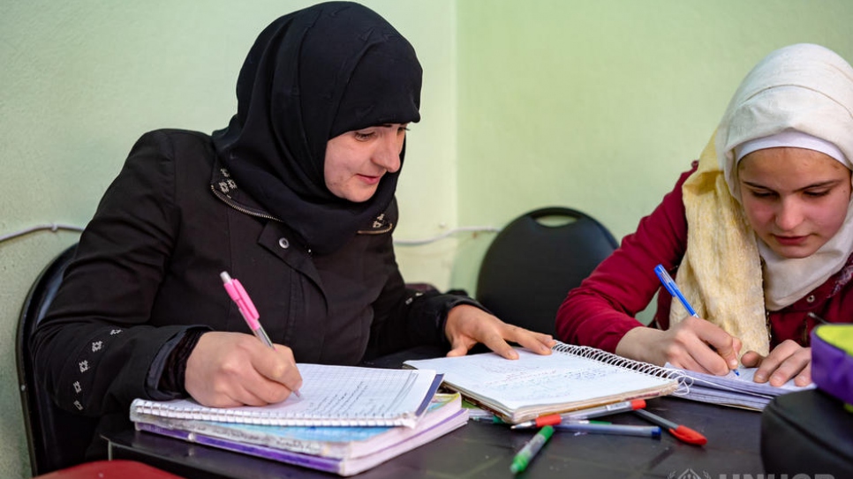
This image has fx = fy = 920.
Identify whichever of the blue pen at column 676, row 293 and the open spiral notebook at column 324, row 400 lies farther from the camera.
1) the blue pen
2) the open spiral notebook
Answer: 1
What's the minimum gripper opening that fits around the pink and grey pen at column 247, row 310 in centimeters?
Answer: 1.2 centimetres.
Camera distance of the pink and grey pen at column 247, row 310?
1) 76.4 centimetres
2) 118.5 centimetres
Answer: 1
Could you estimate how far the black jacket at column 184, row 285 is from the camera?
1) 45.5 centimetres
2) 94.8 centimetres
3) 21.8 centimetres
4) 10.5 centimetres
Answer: 2
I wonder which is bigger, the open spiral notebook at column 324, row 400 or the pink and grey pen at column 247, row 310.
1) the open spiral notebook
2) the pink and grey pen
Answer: 1
